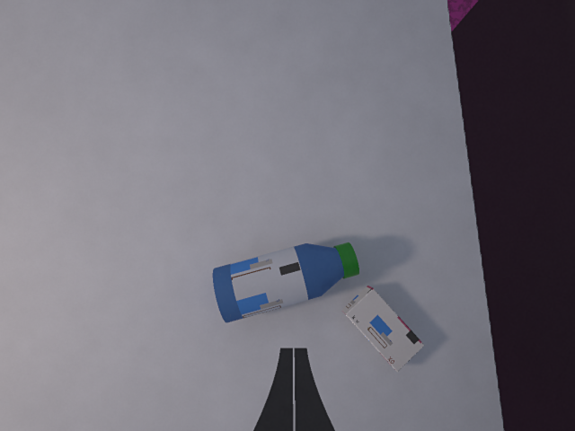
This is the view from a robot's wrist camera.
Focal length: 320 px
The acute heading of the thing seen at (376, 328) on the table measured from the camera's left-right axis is 48 deg.
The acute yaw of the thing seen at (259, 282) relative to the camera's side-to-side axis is 15 deg.
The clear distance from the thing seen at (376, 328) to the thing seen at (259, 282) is 0.020 metres.
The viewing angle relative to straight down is 5 deg.
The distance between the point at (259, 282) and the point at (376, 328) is 0.117 metres.
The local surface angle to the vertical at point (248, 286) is 82 deg.
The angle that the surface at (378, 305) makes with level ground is 0 deg.
